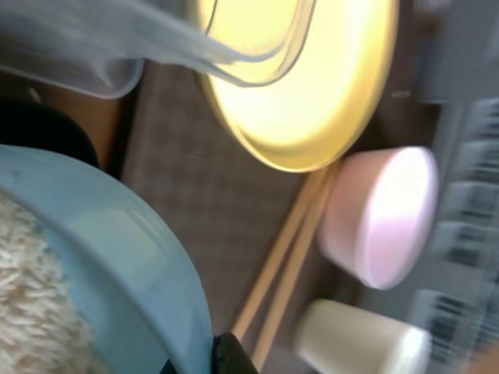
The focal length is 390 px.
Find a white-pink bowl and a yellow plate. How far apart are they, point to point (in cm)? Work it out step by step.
White-pink bowl: pixel (366, 220), depth ≈ 27.9 cm
Yellow plate: pixel (298, 118), depth ≈ 27.0 cm
Gap across the image ≈ 8.8 cm
Depth gap = 27.9 - 27.0 = 0.9 cm
Distance = √(gap across the image² + depth gap²) = √(8.8² + 0.9²) = 8.8 cm
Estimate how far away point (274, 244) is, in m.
0.290
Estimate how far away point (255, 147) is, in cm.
24.1
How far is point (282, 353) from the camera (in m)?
0.336
